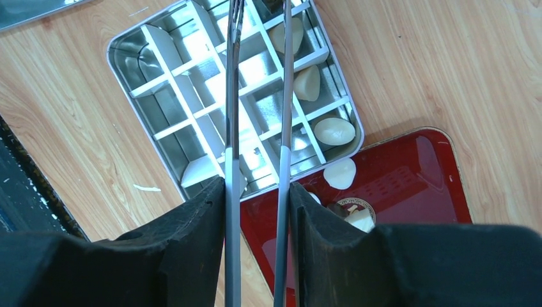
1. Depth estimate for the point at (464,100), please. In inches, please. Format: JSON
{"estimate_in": 10.9}
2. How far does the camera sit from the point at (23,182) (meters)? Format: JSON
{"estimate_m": 0.339}
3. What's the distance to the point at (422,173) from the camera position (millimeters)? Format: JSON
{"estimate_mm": 297}
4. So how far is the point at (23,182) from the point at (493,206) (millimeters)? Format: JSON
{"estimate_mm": 558}
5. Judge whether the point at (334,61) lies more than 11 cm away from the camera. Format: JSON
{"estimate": true}
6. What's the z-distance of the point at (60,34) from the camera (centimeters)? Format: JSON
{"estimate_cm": 29.4}
